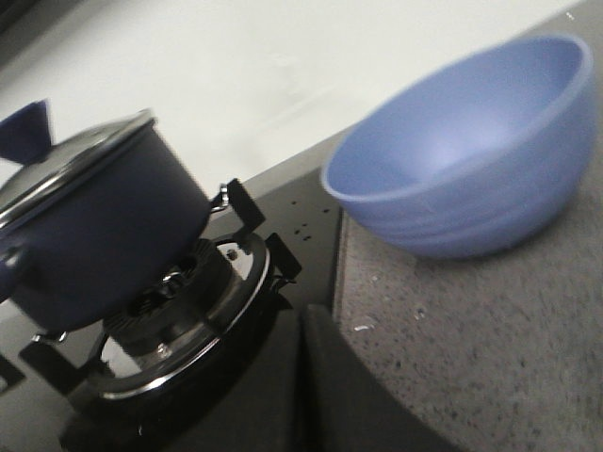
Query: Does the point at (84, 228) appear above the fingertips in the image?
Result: yes
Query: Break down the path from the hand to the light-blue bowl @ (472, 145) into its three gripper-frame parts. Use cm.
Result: right 11.5, up 0.6 and forward 20.9
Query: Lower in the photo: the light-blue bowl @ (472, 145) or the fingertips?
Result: the fingertips
